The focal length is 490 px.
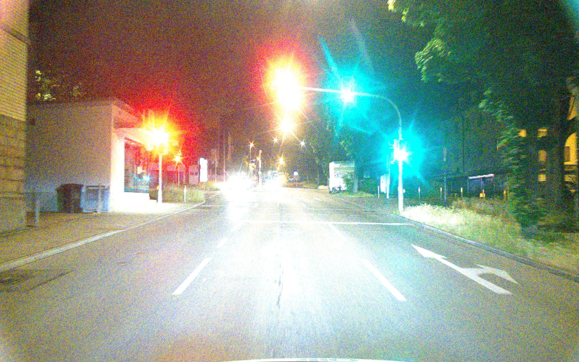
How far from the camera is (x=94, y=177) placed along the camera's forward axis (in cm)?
1910

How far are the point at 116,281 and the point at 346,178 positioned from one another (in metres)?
36.6

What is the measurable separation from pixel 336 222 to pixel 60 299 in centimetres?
1175

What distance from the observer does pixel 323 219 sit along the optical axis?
1821cm

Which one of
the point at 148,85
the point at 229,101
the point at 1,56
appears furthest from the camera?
the point at 229,101

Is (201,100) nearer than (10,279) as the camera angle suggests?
No

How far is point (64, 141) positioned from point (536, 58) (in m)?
17.2

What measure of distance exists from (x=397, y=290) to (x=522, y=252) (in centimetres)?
432

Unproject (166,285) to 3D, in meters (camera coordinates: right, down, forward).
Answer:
(-1.81, 1.44, 6.86)

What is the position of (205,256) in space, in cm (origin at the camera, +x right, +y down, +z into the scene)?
(-171, 144, 941)

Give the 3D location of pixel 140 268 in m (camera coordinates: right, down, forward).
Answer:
(-2.55, 1.43, 8.06)

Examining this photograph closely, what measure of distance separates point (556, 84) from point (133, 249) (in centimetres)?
936

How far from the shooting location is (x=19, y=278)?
23.9 ft

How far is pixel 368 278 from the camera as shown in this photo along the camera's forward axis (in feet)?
24.6

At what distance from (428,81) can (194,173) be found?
66.5 meters

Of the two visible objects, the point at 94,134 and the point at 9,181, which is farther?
the point at 94,134

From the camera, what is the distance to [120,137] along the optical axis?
19852 mm

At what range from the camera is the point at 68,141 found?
19.5 meters

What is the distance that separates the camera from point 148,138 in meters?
22.5

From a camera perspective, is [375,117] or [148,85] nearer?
[148,85]

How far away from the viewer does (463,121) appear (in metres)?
49.9

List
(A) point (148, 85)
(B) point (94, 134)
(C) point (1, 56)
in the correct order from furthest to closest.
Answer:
1. (A) point (148, 85)
2. (B) point (94, 134)
3. (C) point (1, 56)

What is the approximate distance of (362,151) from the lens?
40.3 meters
